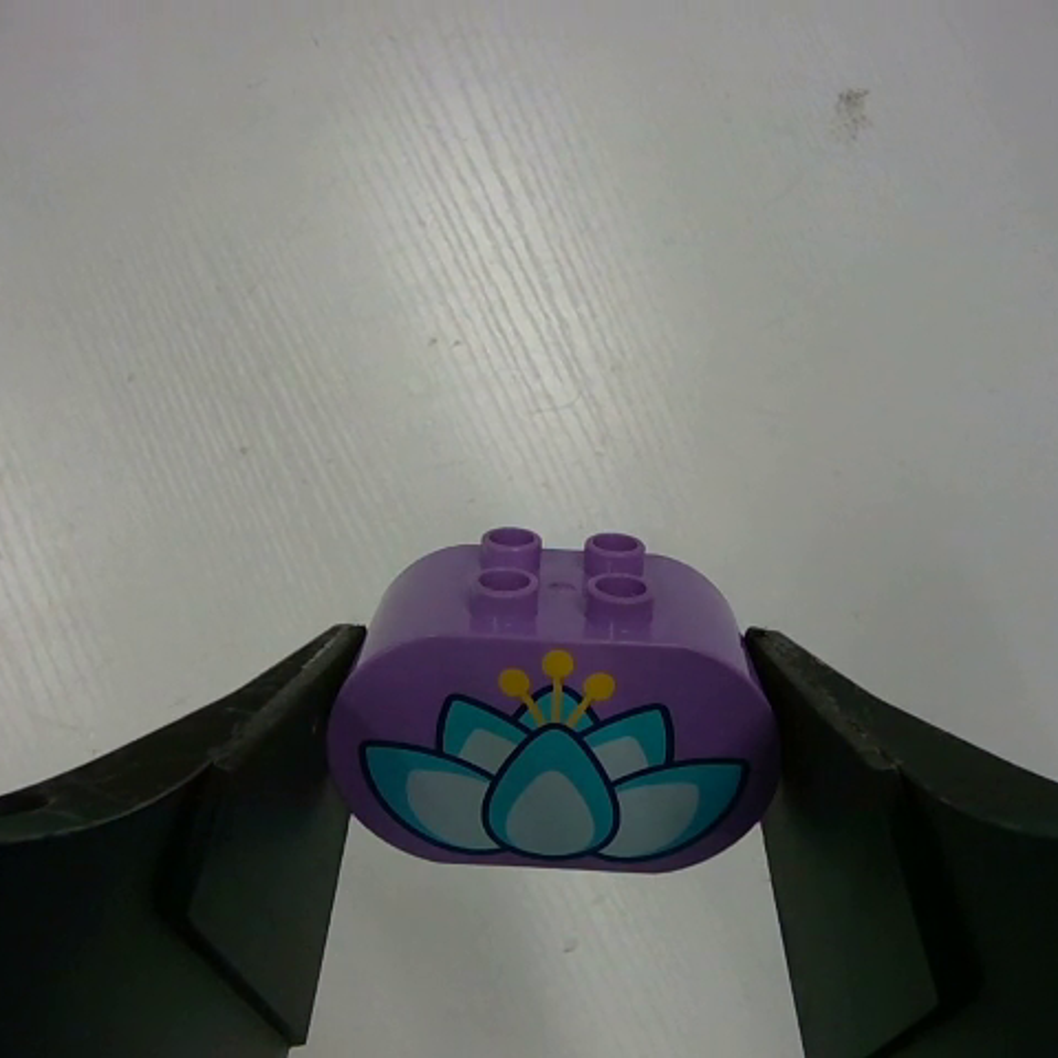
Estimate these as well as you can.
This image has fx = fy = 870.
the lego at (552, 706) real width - 6 cm.
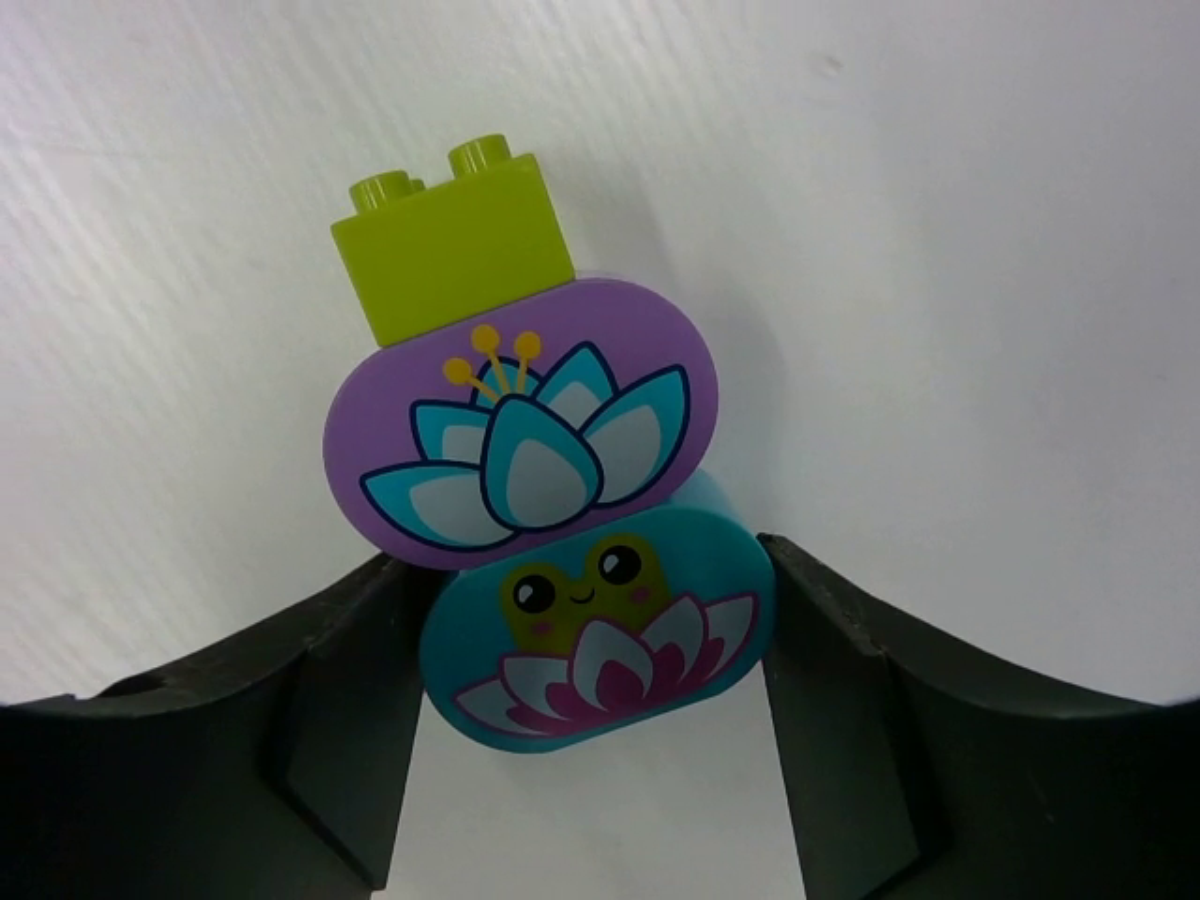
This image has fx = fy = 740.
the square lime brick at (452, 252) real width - 2 cm.
